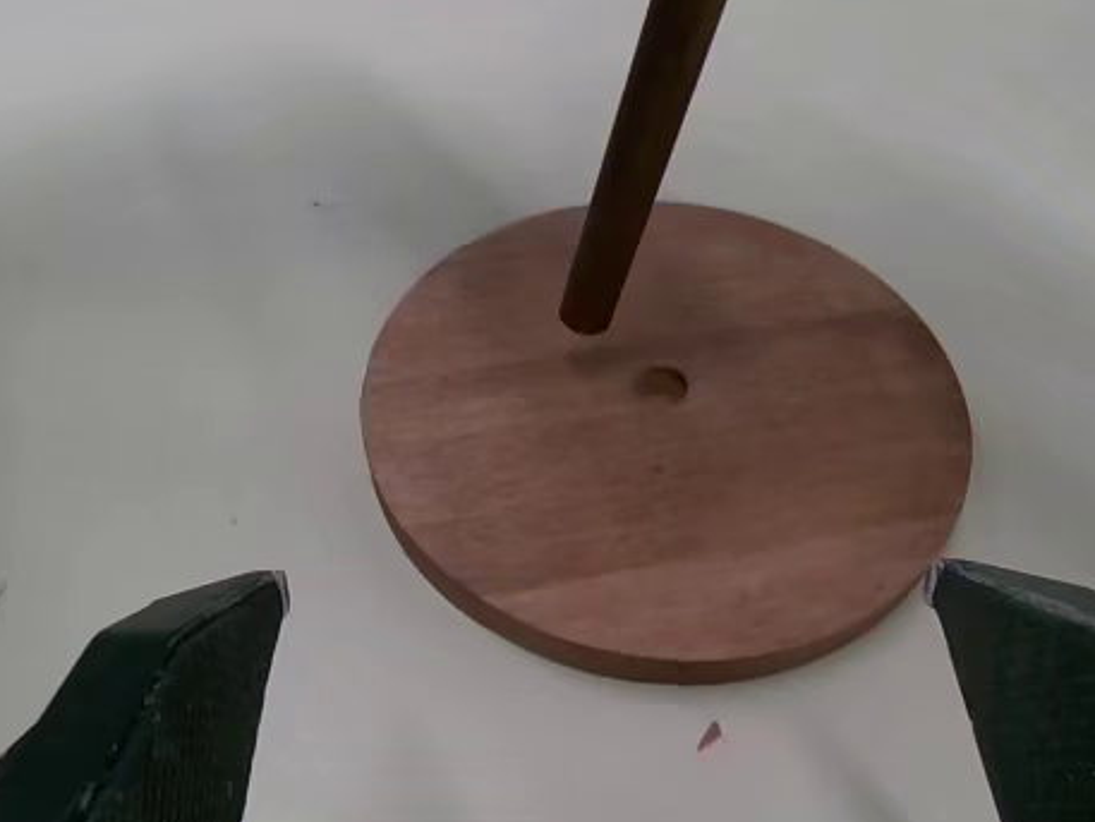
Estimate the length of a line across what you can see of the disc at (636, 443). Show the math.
Real size ≈ 13.9 cm
Edges: (365, 443), (971, 443)
Size in the image = 971 − 365 = 606 px
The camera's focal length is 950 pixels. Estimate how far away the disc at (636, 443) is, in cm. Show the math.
Distance from the camera = focal length × real size / size in the image = 950 × 13.9 / 606 = 21.8 cm
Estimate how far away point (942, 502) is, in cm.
20.7
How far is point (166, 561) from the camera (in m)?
0.21
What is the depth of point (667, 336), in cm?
23.4
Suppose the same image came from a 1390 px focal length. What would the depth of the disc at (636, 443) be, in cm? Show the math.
Distance from the camera = focal length × real size / size in the image = 1390 × 13.9 / 606 = 31.9 cm
